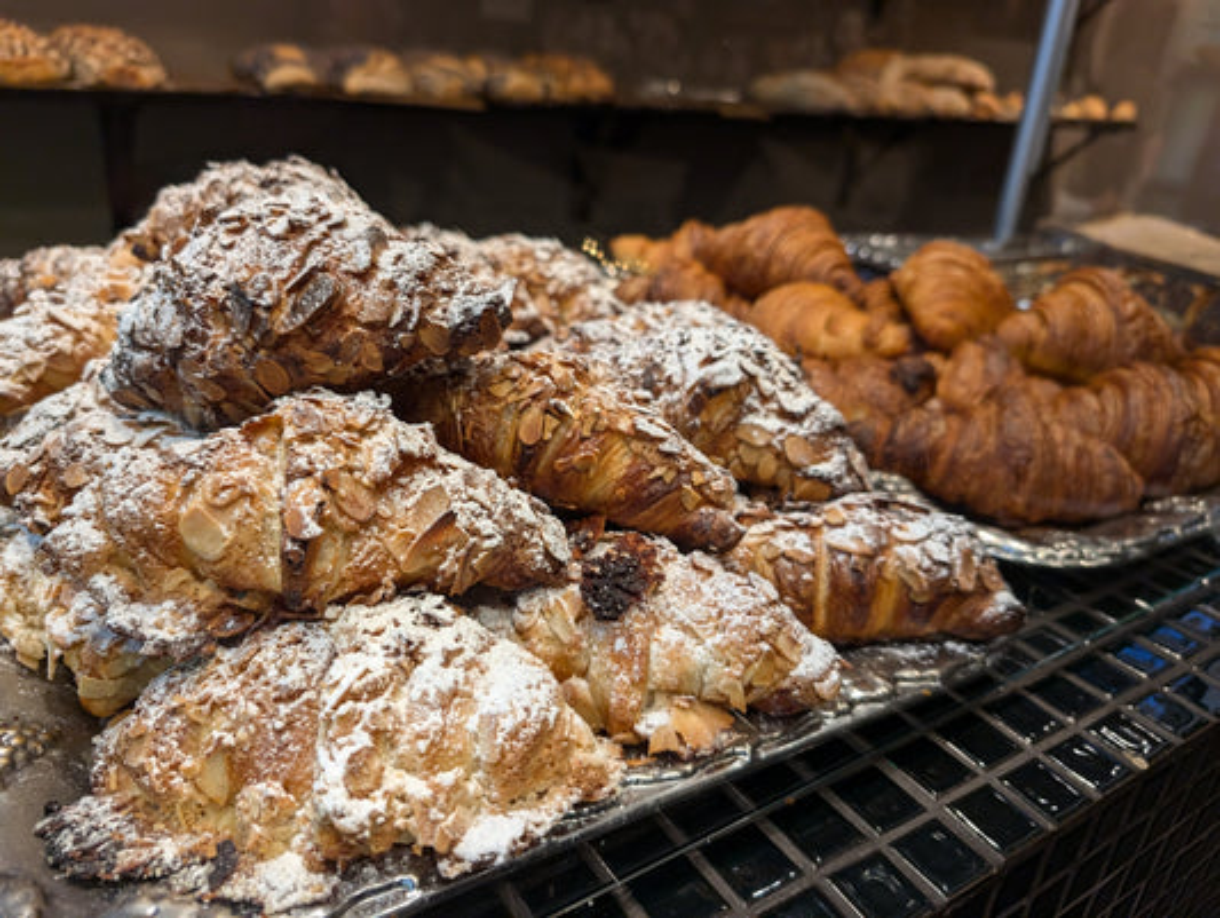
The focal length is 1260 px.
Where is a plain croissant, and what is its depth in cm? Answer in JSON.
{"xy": [1088, 328], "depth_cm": 73.8}
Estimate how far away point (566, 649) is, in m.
0.482
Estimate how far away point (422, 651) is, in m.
0.451
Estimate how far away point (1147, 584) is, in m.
0.632
